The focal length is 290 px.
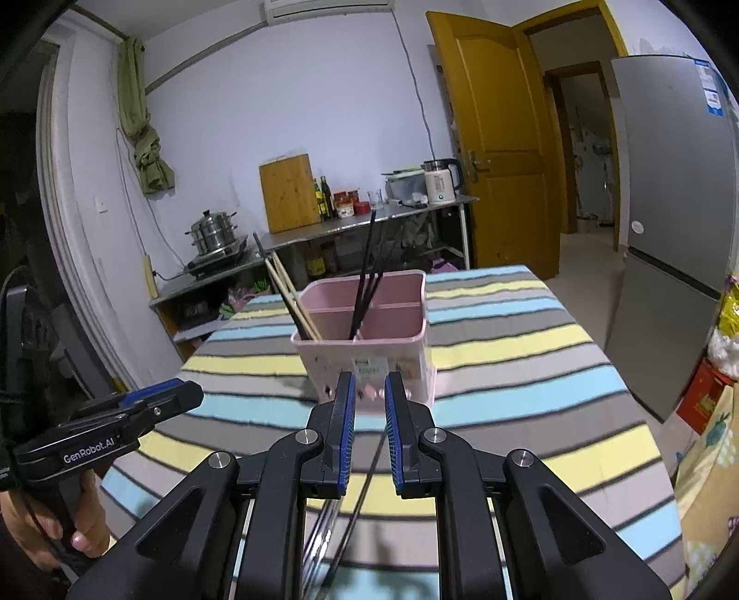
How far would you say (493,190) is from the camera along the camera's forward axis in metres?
1.479

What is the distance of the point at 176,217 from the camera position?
144.8cm

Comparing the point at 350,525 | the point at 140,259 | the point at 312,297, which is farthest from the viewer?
the point at 140,259

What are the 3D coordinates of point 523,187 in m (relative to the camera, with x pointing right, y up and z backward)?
(0.996, 0.785, -1.509)

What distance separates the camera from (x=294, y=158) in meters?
1.468

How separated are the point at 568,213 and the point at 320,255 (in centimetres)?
283.9

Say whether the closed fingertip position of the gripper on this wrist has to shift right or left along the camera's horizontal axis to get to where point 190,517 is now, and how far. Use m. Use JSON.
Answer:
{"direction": "left", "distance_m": 0.047}

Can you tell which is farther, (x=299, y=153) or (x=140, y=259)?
(x=299, y=153)

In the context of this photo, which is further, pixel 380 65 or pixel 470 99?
pixel 380 65

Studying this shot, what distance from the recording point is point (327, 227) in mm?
1405

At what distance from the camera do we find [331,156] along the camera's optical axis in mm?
1545

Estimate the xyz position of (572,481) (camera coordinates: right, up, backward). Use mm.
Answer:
(191, -161, -177)

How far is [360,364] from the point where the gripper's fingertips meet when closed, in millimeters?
165

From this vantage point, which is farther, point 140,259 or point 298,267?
point 298,267

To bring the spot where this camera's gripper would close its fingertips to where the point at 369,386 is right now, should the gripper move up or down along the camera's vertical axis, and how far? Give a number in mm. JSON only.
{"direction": "down", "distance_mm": 48}

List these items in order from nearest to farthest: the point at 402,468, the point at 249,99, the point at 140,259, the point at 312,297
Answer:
1. the point at 402,468
2. the point at 312,297
3. the point at 140,259
4. the point at 249,99

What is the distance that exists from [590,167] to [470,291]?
370.8 centimetres

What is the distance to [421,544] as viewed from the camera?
0.581ft

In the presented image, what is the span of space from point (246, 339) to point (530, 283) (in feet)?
1.962

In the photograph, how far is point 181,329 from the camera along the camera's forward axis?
1.368 m

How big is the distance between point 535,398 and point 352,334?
225 mm

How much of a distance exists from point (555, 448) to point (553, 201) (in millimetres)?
2007

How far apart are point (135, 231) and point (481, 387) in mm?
1709

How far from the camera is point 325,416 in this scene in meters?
0.094

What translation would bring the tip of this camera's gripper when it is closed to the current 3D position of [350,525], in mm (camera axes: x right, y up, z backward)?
(-17, -162, -78)

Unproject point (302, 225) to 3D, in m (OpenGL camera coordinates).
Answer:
(-0.388, 0.502, -1.604)

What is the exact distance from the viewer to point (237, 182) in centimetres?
148.8
